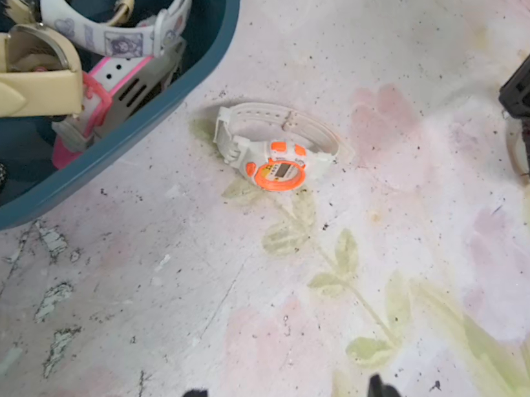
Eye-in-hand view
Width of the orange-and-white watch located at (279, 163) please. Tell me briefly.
Close to 5.9 centimetres.
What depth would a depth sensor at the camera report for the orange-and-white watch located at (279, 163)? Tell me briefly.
Approximately 21.3 centimetres.
